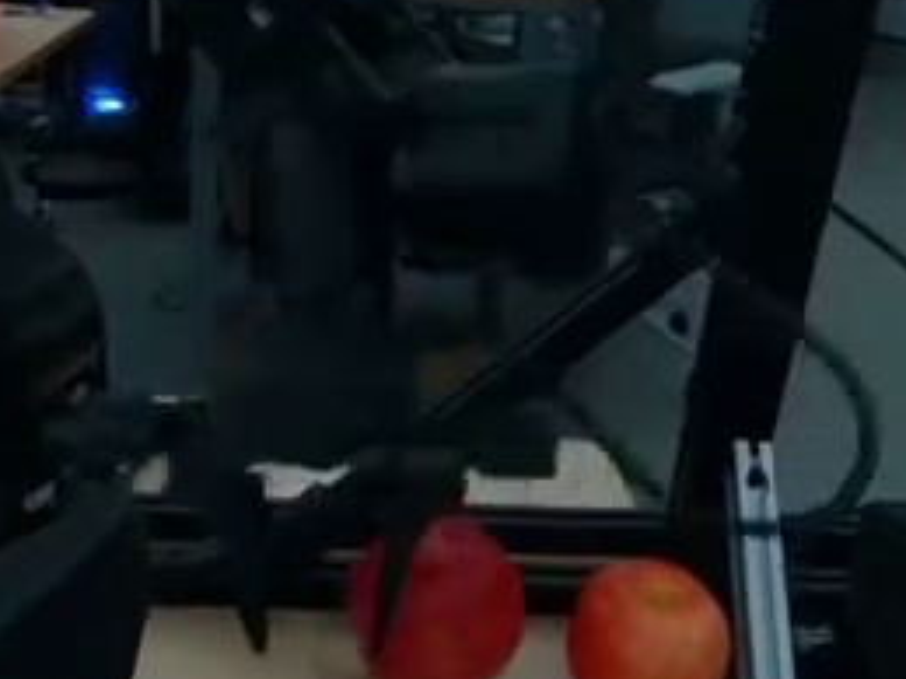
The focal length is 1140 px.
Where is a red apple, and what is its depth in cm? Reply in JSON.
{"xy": [648, 631], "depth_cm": 49.9}
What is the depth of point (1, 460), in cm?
52.2
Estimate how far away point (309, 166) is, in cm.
39.7
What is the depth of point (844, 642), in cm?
61.9
